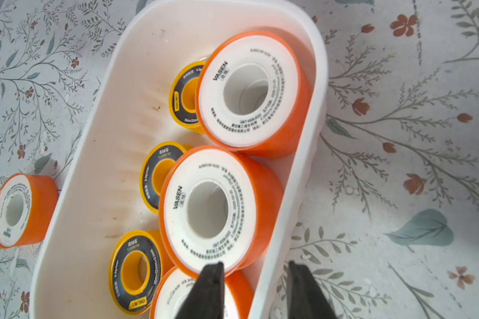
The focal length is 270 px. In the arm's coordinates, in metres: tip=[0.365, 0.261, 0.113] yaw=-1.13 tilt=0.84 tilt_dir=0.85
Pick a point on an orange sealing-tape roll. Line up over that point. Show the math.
Orange sealing-tape roll: at (26, 201)
Going straight down, the gripper lands at: (316, 249)
Gap right in the image ≈ -0.296 m
Gap up in the image ≈ 0.032 m
Image right, in the arm's axes = (cos(yaw), sin(yaw)) = (cos(-1.13), sin(-1.13)) = (0.427, -0.904)
Image up, in the arm's axes = (-sin(yaw), cos(yaw)) = (0.904, 0.427)
Move = gap right × image right + gap up × image up = -0.296 × (0.427, -0.904) + 0.032 × (0.904, 0.427) = (-0.097, 0.281) m
Target = tip + move = (0.365, 0.261) + (-0.097, 0.281) = (0.268, 0.542) m
Length of the move = √((-0.097)² + 0.281²) = 0.297 m
Lined up before the move (within 0.02 m)? 0.297 ≥ 0.02, so no
